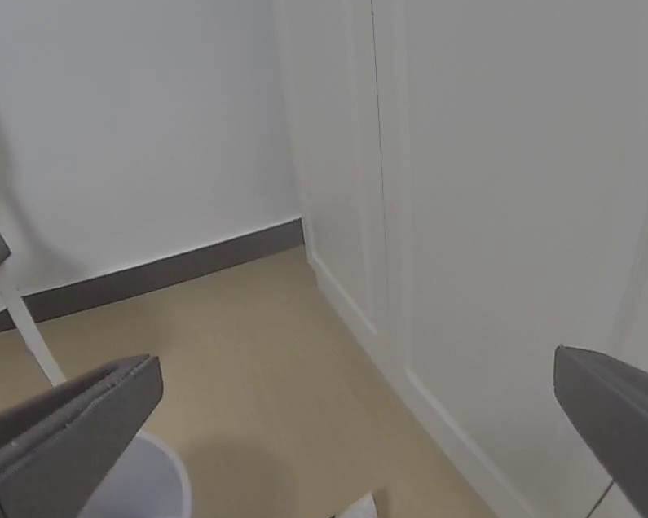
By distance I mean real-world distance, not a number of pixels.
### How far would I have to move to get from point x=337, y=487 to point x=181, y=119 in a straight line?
Around 0.837 m

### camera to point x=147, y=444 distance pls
Around 0.523 m

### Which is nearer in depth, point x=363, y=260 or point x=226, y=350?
Point x=363, y=260

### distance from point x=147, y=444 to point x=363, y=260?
Around 0.421 m

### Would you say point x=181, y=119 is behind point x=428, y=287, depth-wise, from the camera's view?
Yes

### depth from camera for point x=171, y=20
Around 0.824 m

